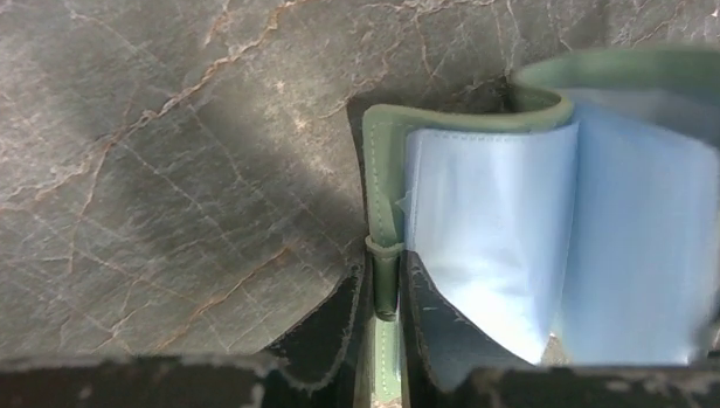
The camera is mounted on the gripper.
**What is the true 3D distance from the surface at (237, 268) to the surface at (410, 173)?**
around 0.053 m

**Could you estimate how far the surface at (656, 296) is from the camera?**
around 0.115 m

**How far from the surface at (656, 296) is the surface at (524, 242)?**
around 0.036 m

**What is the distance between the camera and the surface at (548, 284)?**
around 0.148 m

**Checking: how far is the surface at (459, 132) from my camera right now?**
around 0.129 m

